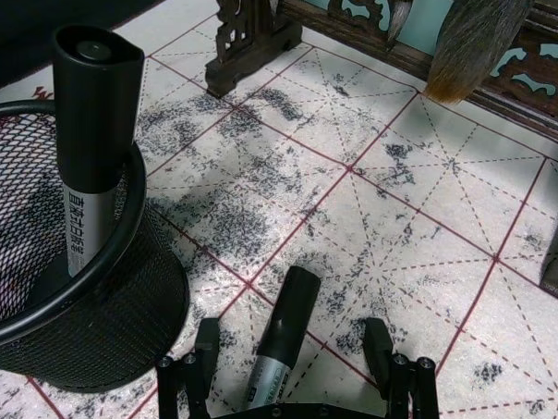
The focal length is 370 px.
What's the depth of the cup at column 120, row 298 in this frame, in cm? Answer: 12.0
Of pixel column 175, row 46 and pixel column 1, row 117, which lies nearer to the camera? Answer: pixel column 1, row 117
How distant is the cup at column 120, row 298 from pixel column 15, row 62, in cm? Answer: 28.4
Does pixel column 184, row 129 appear deeper in the image than pixel column 127, row 338? Return a boolean. Answer: True
Q: distance between pixel column 184, row 129 and pixel column 200, row 307, in cm? Answer: 13.1
Pixel column 1, row 117 from pixel column 175, row 46, distance, in cm? Answer: 20.6
